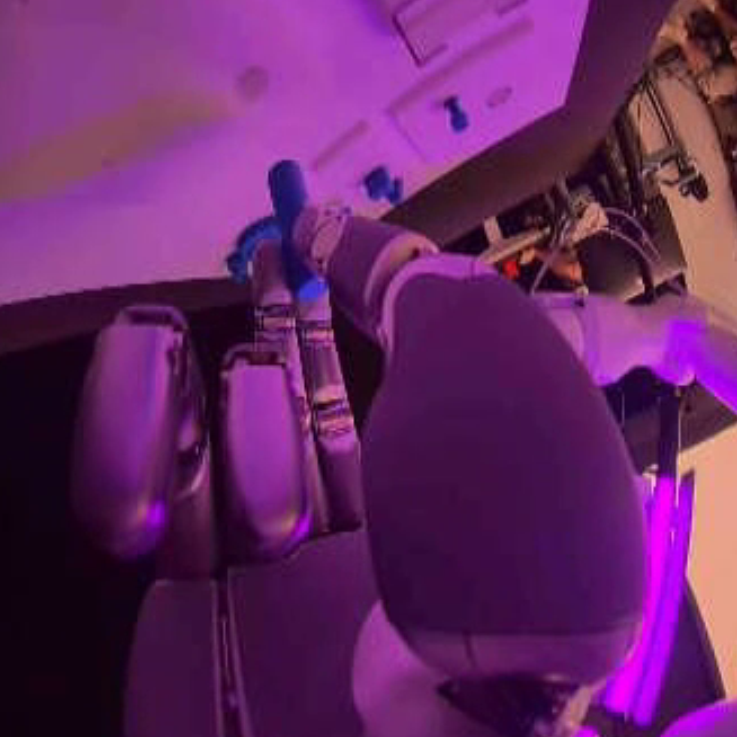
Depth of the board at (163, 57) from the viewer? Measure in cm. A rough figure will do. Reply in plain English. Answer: Depth: 8cm.
